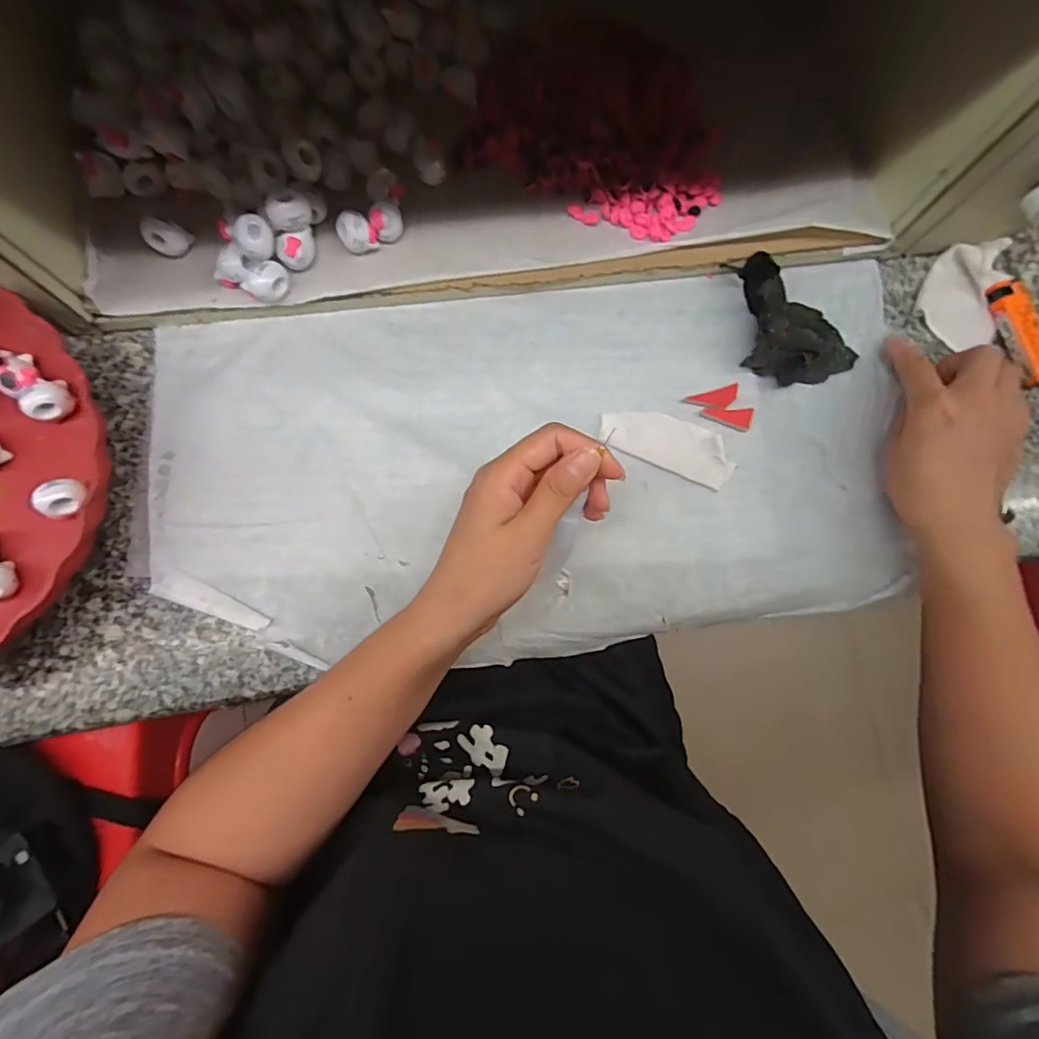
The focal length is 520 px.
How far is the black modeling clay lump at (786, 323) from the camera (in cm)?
35.6
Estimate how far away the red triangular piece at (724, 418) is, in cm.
35.5
